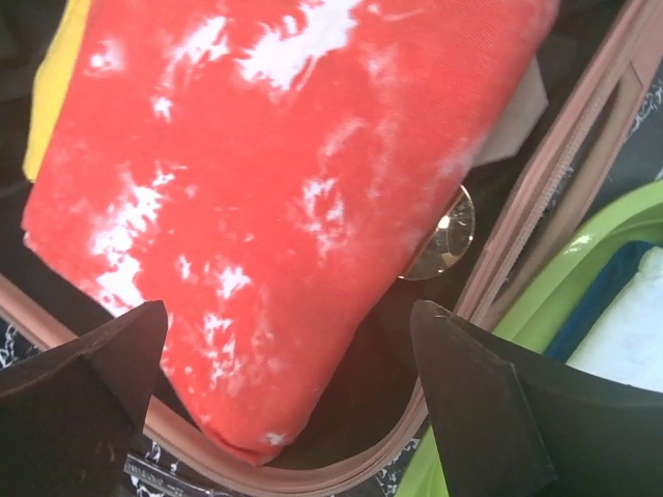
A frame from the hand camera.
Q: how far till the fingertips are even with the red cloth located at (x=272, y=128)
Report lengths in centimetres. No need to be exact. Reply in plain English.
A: The red cloth located at (x=272, y=128): 12 centimeters.
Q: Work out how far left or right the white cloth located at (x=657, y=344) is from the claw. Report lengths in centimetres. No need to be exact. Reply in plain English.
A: Best guess: 18 centimeters to the right.
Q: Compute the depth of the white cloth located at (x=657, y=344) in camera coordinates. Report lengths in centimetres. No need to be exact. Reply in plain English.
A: Close to 22 centimeters.
